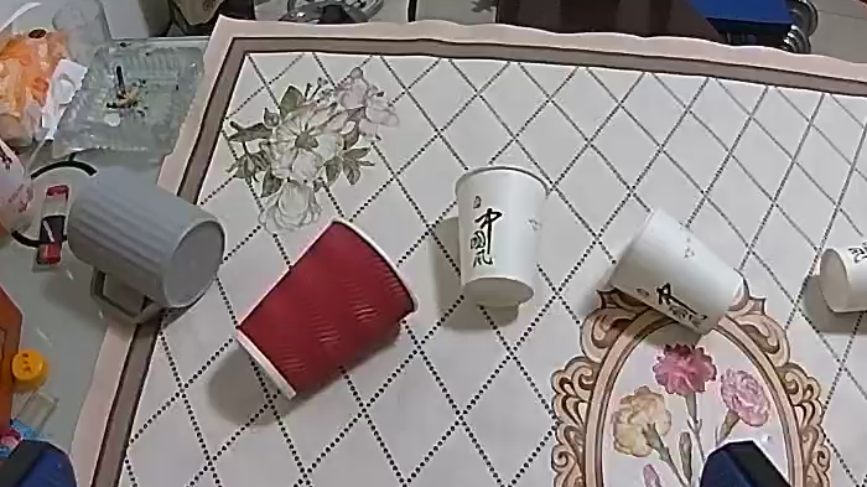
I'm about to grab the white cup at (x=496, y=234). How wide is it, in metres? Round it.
0.06 m

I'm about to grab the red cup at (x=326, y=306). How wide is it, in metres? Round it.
0.11 m

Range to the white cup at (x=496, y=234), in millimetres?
532 mm

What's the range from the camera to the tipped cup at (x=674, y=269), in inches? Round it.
20 in

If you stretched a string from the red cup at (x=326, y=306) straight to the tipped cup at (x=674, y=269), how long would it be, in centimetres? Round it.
24 cm

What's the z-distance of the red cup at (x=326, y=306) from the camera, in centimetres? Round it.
49 cm

